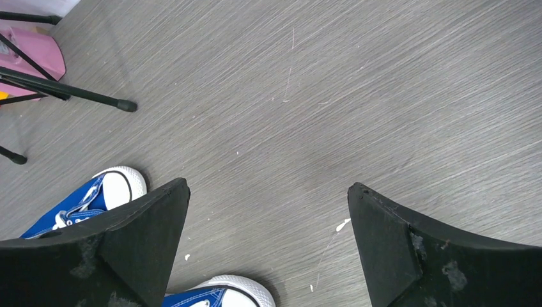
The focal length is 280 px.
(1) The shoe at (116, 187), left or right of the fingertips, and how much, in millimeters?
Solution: 227mm to the left
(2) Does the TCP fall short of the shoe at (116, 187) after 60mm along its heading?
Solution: Yes
